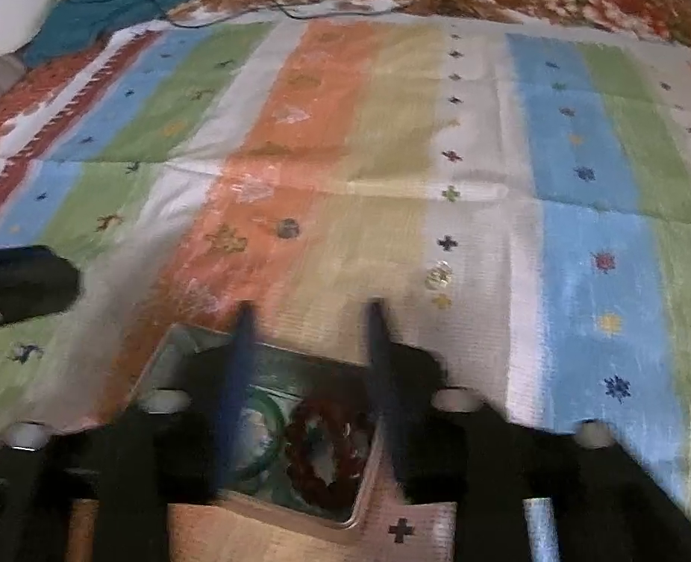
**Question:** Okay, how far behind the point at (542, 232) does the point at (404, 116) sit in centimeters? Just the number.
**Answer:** 11.7

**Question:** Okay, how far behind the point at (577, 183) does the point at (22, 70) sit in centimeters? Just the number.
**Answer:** 26.5

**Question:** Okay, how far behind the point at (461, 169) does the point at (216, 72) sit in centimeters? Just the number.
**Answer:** 16.2

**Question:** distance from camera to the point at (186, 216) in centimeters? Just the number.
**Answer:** 41.8

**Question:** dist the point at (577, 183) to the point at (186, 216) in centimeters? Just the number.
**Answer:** 38.3

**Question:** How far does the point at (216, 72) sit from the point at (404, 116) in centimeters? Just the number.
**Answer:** 29.5

